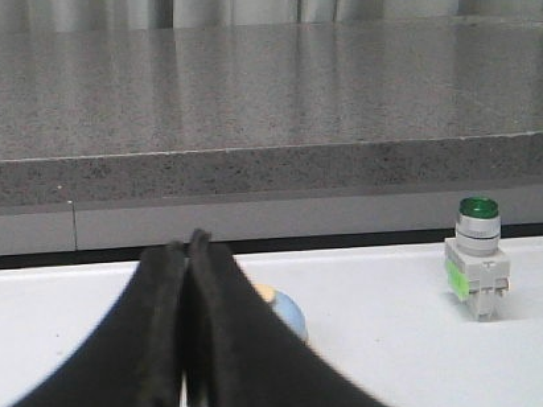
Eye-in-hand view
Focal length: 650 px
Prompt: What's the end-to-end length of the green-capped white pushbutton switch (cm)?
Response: 8.5 cm

